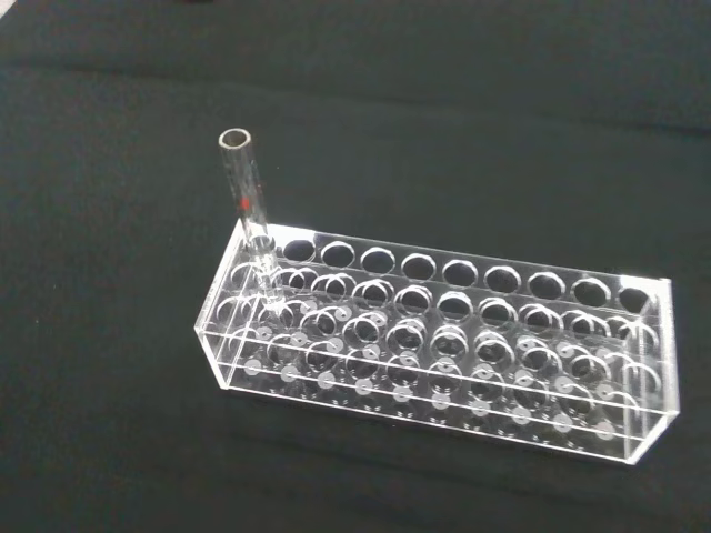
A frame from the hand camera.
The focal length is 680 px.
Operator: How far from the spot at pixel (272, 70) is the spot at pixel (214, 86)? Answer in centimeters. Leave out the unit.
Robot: 5.3
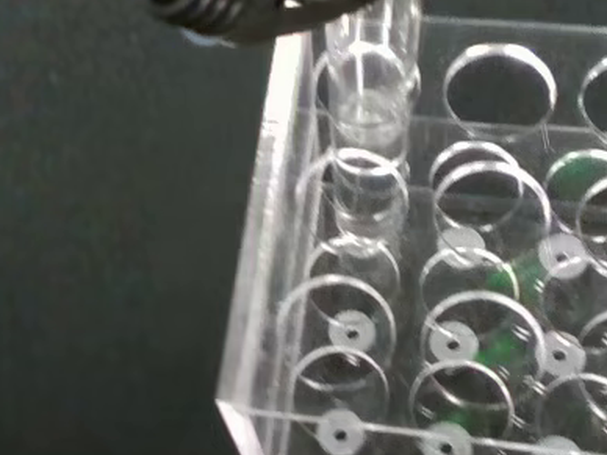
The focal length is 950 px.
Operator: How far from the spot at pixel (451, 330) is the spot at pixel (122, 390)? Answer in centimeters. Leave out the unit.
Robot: 8.0
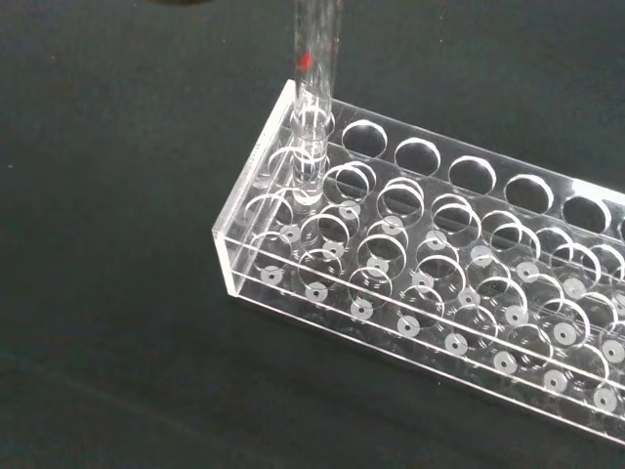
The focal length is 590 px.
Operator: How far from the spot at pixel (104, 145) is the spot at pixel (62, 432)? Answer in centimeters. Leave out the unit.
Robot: 15.0
